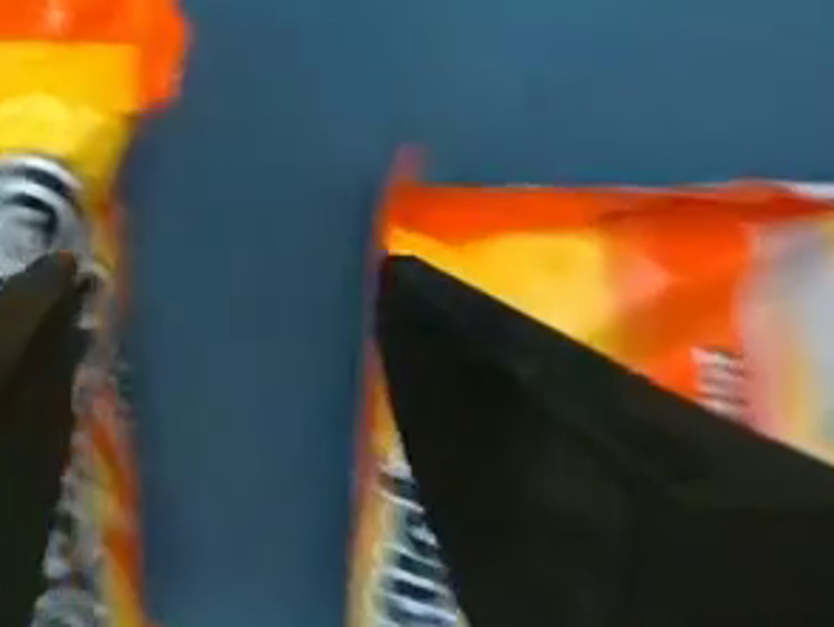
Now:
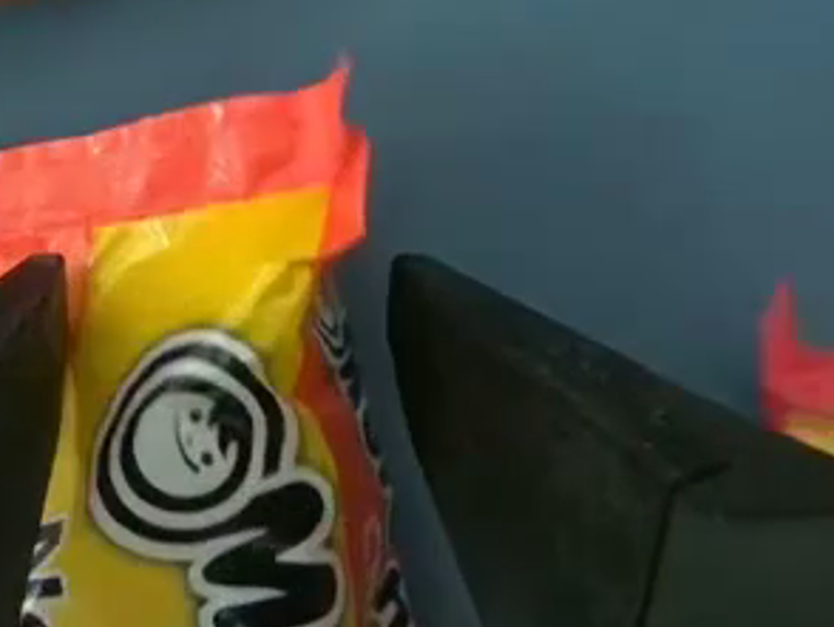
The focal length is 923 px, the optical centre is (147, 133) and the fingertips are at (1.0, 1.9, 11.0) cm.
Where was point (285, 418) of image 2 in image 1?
[90, 227]
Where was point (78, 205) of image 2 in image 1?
out of view
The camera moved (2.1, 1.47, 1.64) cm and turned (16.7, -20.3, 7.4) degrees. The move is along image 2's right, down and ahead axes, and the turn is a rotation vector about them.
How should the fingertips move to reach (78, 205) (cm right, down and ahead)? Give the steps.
In image 1: out of view, so can't triangulate
Depth ~ 10.8 cm
Right of the camera = (x - centre x) * depth / focal length = (78 - 147) * 10.8 / 923 = -0.8 cm
Down from the camera = (y - centre y) * depth / focal length = (205 - 133) * 10.8 / 923 = 0.8 cm
Offset = (right, down, depth) - fingertips = (-0.8, 0.8, 10.8) - (1.0, 1.9, 11.0) = (-1.8, -1.1, -0.2) cm
Between the fingers? maybe
